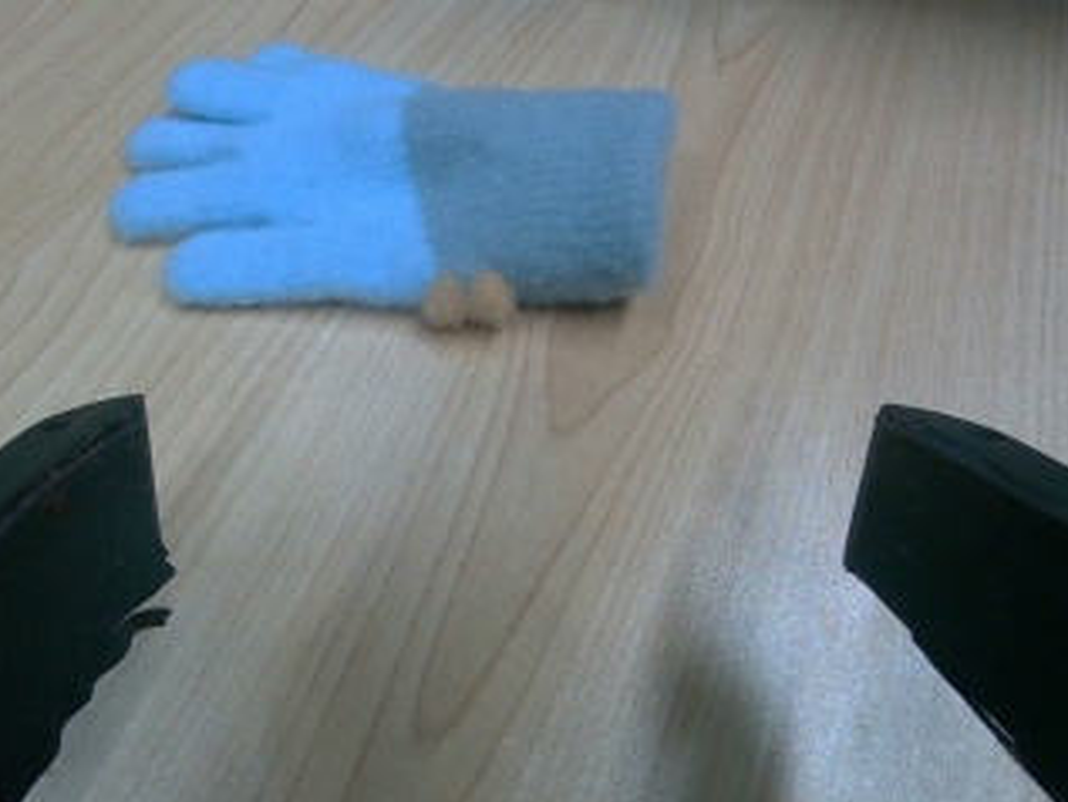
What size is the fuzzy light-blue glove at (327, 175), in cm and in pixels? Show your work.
Physical size ~ 12.1 cm
Edge pixels: (136, 175), (662, 175)
Size in pixels = 662 - 136 = 526 px
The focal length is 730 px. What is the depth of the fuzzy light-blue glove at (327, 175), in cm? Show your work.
Depth = focal length * physical size / size in pixels = 730 * 12.1 / 526 = 16.8 cm
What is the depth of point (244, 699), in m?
0.115
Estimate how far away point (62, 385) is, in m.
0.151
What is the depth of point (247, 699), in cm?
11.5
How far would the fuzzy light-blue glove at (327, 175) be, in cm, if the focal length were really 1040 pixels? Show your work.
Depth = focal length * physical size / size in pixels = 1040 * 12.1 / 526 = 23.9 cm
